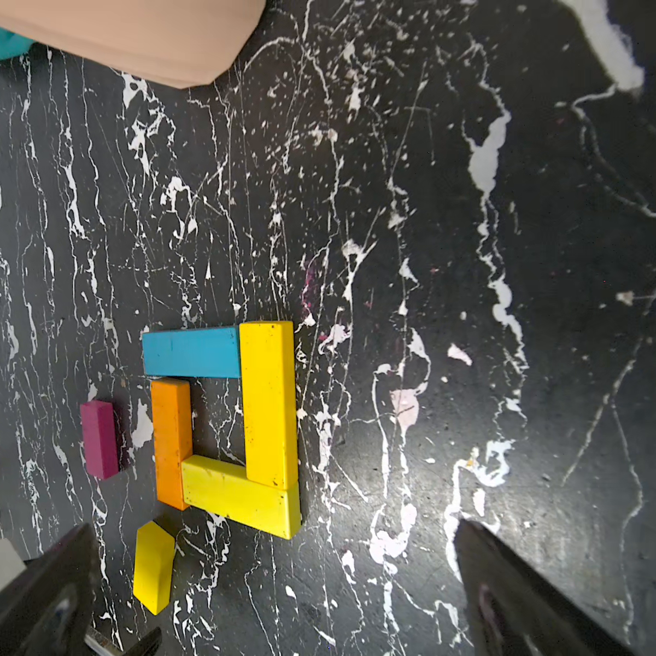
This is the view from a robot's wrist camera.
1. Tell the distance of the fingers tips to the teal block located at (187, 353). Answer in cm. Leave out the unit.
16.7
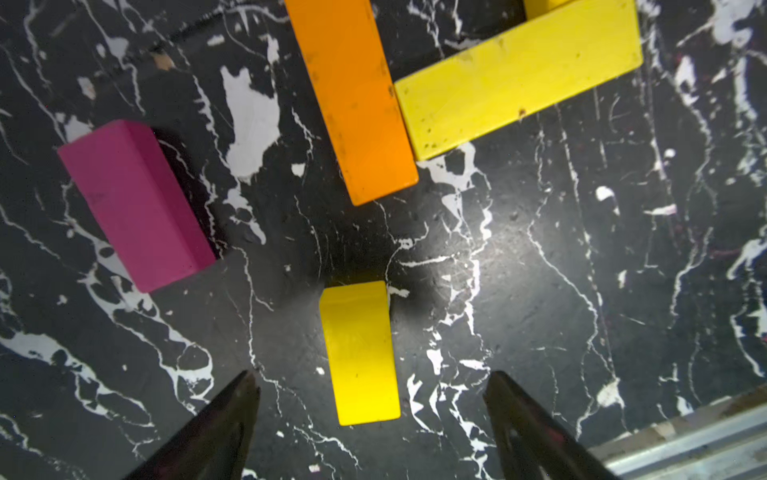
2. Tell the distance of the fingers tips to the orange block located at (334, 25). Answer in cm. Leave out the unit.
12.0
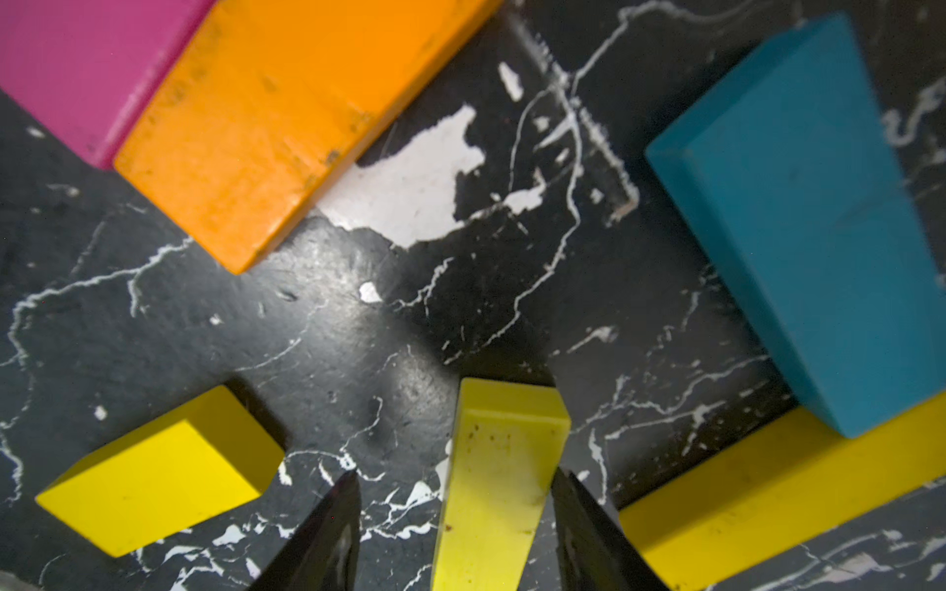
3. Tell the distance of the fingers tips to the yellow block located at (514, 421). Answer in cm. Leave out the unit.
2.8
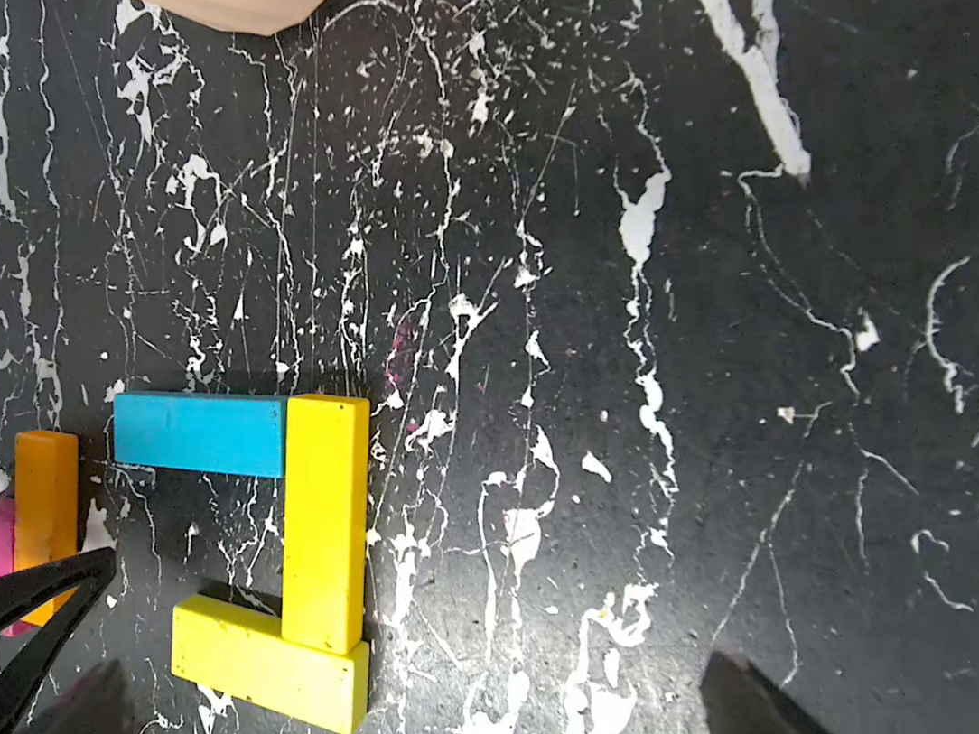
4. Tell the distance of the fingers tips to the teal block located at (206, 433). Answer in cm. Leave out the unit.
18.4
